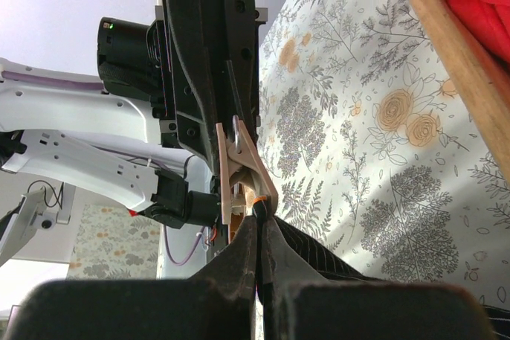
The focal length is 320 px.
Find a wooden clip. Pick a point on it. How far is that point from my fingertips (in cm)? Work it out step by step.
Where the fingertips would meet: at (261, 220), depth ~ 14.9 cm
Wooden clip: at (243, 169), depth ~ 16.5 cm
Ahead = object depth - fingertip depth = 16.5 - 14.9 = 1.6 cm
Right of the fingertips ~ -0.9 cm
Down from the fingertips ~ -2.4 cm
Straight-line distance = sqrt(ahead**2 + right**2 + down**2) = sqrt(1.6**2 + (-0.9)**2 + (-2.4)**2) = 3.0 cm
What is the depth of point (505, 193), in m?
0.20
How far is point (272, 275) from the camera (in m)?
0.08
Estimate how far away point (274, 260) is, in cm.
8.9
